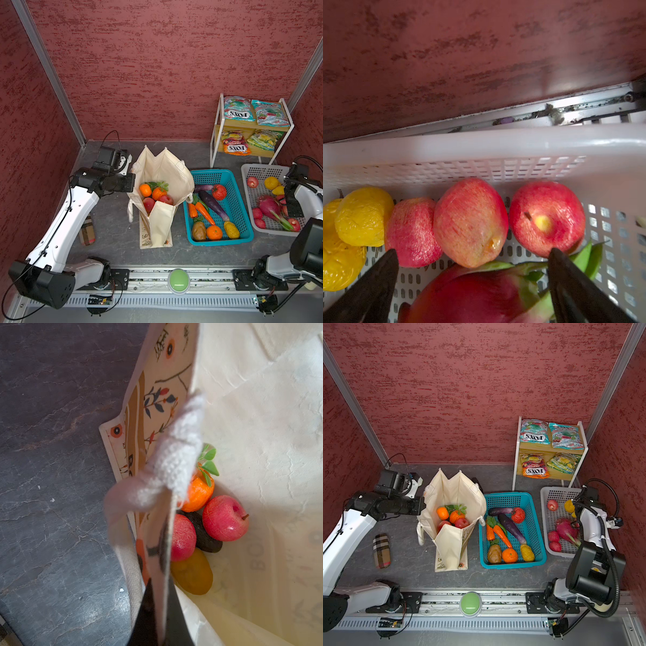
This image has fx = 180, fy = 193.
gripper move toward the white basket seen at column 467, row 145 = Left: 0.000 meters; up: 0.045 meters; forward: 0.036 meters.
the dragon fruit seen at column 467, row 293 forward distance from tips along the approach axis = 0.017 meters.
sideways alignment to the dragon fruit seen at column 467, row 293 = Left: 0.001 meters.
the pinkish-red fruit seen at column 471, row 220 forward separation from fingertips along the approach axis = 0.031 meters.
the dragon fruit seen at column 467, row 293 vertical offset from gripper line, end-effector frame = Down: 0.060 meters.
